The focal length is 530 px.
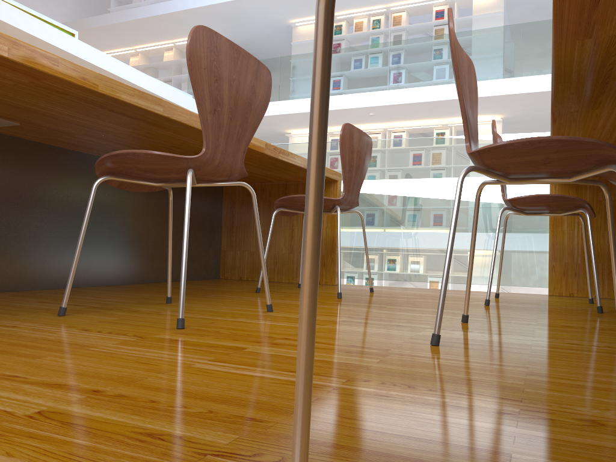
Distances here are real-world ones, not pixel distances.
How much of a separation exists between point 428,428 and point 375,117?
8246 millimetres

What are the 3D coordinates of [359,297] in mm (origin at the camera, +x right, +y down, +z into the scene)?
(204, 264, 2120)

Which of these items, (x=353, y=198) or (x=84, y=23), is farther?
(x=84, y=23)

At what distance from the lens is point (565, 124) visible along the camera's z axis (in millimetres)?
1506

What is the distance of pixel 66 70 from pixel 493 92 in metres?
6.81

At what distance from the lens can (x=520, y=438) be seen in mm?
521

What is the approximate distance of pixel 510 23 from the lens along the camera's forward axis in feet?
31.2

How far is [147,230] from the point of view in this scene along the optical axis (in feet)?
8.37

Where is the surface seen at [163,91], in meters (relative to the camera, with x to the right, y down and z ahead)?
(-2.17, -2.11, 8.04)

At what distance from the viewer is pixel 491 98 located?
7.30 m

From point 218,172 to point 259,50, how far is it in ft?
34.4

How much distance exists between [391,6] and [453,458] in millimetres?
9407

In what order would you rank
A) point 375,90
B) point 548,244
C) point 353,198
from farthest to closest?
point 375,90, point 548,244, point 353,198

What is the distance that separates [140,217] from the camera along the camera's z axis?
98.8 inches

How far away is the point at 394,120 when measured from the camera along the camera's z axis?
8597 mm

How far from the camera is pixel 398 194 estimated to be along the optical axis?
9.41 feet

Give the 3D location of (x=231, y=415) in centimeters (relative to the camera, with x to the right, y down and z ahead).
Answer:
(-8, 20, 57)

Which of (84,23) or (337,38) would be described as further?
(84,23)

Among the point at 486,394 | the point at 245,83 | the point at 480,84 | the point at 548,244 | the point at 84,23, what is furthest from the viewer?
the point at 84,23

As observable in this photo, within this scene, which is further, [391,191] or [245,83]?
[391,191]

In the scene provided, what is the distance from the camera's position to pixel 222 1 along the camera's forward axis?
903 cm

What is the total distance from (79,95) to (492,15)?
839 centimetres

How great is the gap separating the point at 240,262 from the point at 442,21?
7109mm
